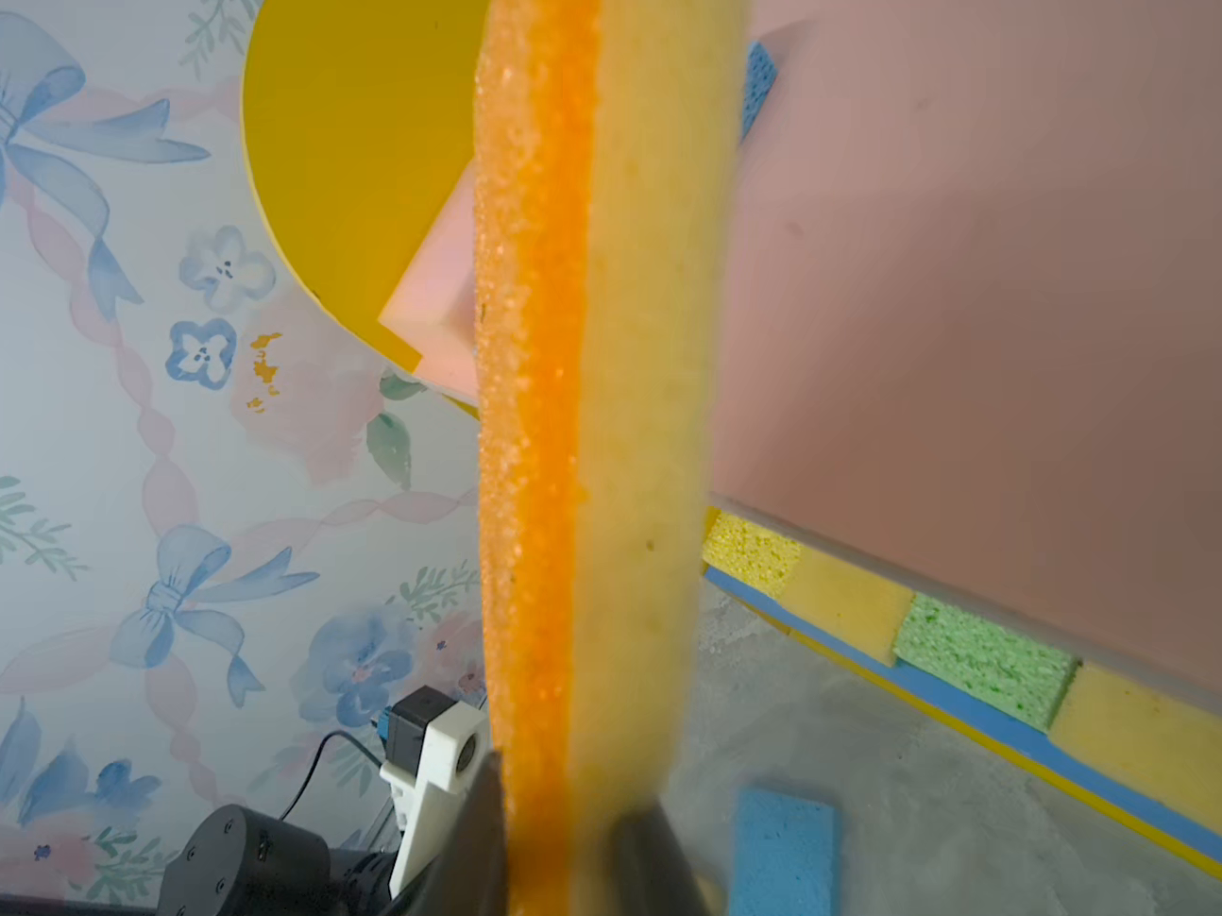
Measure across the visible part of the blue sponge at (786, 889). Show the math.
Real span ≈ 7.3 cm
Edges: (732, 888), (835, 890)
Span in pixels = √((835 − 732)² + (890 − 888)²) = 103 px
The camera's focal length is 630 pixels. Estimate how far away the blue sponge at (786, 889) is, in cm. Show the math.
Depth = focal length × real span ÷ span in pixels = 630 × 7.3 ÷ 103 = 44.7 cm
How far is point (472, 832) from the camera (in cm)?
7.5
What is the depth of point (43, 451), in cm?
53.1
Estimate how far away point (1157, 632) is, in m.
0.086
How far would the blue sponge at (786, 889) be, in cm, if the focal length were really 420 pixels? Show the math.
Depth = focal length × real span ÷ span in pixels = 420 × 7.3 ÷ 103 = 29.8 cm
